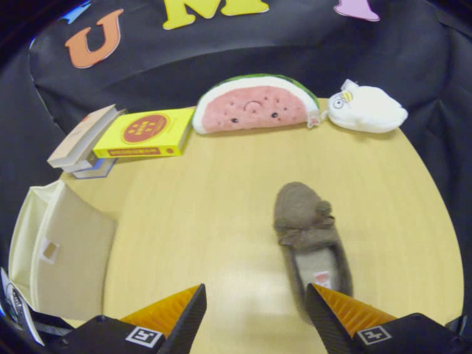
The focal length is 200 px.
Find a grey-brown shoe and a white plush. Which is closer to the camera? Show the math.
Grey-brown shoe: pixel (311, 240), depth ≈ 23.8 cm
White plush: pixel (365, 111), depth ≈ 37.5 cm
Depths: 23.8 < 37.5
Answer: grey-brown shoe
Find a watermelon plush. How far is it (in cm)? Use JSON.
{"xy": [255, 105], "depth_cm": 39.7}
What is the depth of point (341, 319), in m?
0.088
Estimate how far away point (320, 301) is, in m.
0.114
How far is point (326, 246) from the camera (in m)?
0.247
